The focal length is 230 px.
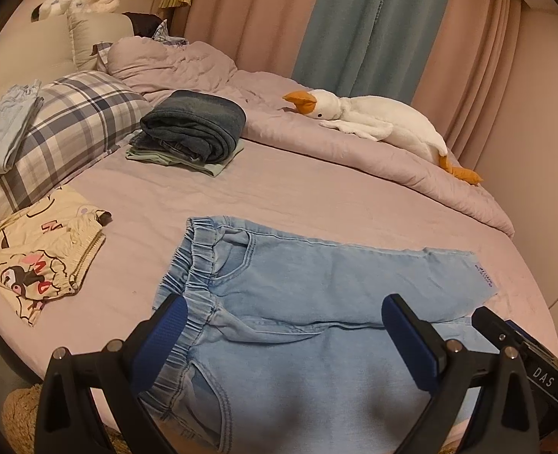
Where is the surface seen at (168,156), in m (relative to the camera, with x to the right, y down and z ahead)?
(-0.239, -0.152, 0.450)

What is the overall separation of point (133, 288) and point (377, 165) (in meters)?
0.675

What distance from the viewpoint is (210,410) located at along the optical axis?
0.155 m

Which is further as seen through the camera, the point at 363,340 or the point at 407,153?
the point at 407,153

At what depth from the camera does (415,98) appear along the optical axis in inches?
46.36

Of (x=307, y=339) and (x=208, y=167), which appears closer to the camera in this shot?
(x=307, y=339)

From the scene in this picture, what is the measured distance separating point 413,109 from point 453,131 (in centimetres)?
82.0

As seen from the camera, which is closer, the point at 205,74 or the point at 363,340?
the point at 363,340

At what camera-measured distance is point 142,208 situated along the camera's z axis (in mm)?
342

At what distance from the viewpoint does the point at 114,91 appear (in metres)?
0.417

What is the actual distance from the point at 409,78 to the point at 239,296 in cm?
159.9

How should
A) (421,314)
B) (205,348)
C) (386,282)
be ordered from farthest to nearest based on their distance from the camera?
(386,282)
(421,314)
(205,348)

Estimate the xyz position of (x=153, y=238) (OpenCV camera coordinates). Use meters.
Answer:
(-0.182, 0.017, 0.304)

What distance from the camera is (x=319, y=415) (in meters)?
0.172

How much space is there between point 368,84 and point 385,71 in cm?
16.2

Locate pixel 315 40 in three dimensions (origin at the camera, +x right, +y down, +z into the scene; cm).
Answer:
(20.9, -112.2, 106.1)

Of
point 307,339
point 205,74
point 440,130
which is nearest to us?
point 307,339

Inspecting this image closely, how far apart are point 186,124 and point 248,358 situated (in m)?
0.428

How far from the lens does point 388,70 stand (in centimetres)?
109.0

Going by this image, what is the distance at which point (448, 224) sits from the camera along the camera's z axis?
56.8cm

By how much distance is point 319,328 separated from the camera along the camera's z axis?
0.247 m

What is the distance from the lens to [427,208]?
23.70 inches

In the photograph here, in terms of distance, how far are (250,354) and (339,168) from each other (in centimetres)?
56.7
